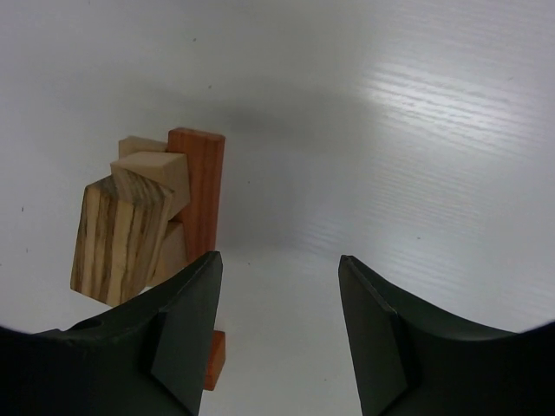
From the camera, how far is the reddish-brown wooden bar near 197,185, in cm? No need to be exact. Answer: 20 cm
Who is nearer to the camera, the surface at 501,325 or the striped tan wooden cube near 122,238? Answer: the striped tan wooden cube near 122,238
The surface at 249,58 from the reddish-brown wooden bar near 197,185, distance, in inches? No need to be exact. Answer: 3 in
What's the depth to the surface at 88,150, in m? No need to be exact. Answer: 0.22 m
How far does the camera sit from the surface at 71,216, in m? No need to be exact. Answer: 0.24 m
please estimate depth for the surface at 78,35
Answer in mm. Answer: 195 mm
